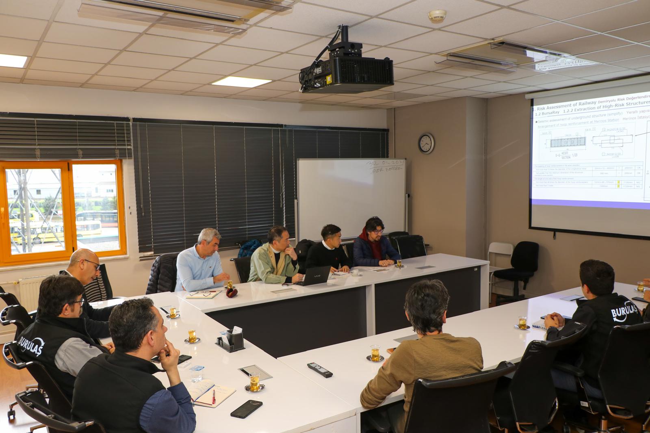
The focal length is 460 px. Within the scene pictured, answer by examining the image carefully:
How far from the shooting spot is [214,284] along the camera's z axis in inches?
164

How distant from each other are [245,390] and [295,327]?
70.8 inches

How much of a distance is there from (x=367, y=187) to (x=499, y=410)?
486cm

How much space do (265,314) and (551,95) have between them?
4.58 meters

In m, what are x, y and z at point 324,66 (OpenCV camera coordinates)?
(0.00, -1.11, 3.41)

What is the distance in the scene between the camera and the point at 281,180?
6.66 metres

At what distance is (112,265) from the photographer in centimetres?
555

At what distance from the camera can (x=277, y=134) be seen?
657cm

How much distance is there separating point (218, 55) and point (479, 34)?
211 centimetres

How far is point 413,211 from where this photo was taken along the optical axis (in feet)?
24.6

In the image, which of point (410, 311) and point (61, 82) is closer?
point (410, 311)

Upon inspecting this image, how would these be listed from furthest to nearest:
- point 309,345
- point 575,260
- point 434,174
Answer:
1. point 434,174
2. point 575,260
3. point 309,345

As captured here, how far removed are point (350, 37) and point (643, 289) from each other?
10.7 ft

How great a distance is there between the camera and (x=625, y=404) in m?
2.60

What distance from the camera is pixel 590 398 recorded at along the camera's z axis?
8.66 ft

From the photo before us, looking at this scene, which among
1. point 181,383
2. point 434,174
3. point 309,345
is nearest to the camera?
point 181,383

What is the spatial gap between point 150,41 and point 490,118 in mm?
4872

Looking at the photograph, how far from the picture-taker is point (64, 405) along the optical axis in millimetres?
2240

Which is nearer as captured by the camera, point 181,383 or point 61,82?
point 181,383

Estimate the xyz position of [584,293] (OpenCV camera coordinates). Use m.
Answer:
(1.59, 0.47, 2.82)

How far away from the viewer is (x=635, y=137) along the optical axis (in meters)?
5.17

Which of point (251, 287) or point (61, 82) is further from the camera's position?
point (61, 82)

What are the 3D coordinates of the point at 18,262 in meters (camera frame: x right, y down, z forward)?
(-3.41, 0.51, 5.15)
